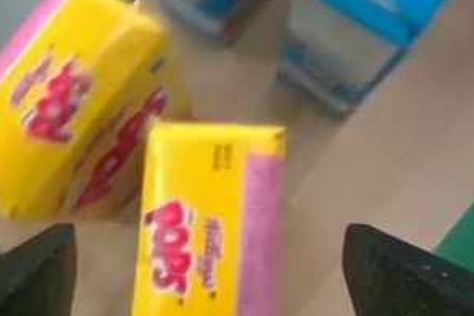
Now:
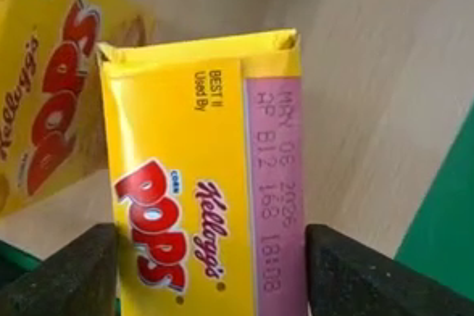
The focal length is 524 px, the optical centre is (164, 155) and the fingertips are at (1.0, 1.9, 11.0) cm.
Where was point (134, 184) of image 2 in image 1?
[160, 214]
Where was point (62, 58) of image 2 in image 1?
[135, 120]
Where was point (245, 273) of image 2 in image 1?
[231, 287]
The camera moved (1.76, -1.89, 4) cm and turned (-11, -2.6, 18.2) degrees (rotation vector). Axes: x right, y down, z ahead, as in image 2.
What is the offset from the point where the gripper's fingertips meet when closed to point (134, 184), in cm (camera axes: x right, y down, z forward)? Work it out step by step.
Same point in image 1: (160, 214)
Lens distortion: small
Without the rotation = (160, 214) rotated by (11, 2.6, -18.2) degrees = (186, 109)
Parallax in y = 109 - 184 = -75 px
Pixels from centre = 109 - 155 = -46 px
Depth = (focal length × move down - pixels from centre × move ahead) / parallax = (524 × (-1.89) - (-46) × 4) / (-75) = (-990.36 - (-184)) / (-75) = -806.36 / (-75) = 10.8 cm
Right of the camera = (x - centre x) × depth / focal length = (134 - 164) × 10.8 / 524 = -0.6 cm
Down from the camera = (y - centre y) × depth / focal length = (184 - 155) × 10.8 / 524 = 0.6 cm
Offset = (right, down, depth) - fingertips = (-0.6, 0.6, 10.8) - (1.0, 1.9, 11.0) = (-1.6, -1.3, -0.2) cm
Between the fingers? maybe
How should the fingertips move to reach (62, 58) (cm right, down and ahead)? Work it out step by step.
Same point in image 1: (135, 120)
Lens distortion: small
Without the rotation = (135, 120) rotated by (11, 2.6, -18.2) degrees = (132, 26)
Parallax in x = 132 - 62 = 70 px
Pixels from centre = 132 - 164 = -32 px
Depth = (focal length × move right - pixels from centre × move ahead) / parallax = (524 × 1.76 - (-32) × 4) / 70 = (922.24 - (-128)) / 70 = 1050.24 / 70 = 15.0 cm
Right of the camera = (x - centre x) × depth / focal length = (62 - 164) × 15.0 / 524 = -2.9 cm
Down from the camera = (y - centre y) × depth / focal length = (58 - 155) × 15.0 / 524 = -2.8 cm
Offset = (right, down, depth) - fingertips = (-2.9, -2.8, 15.0) - (1.0, 1.9, 11.0) = (-3.9, -4.7, 4.0) cm
Between the fingers? no
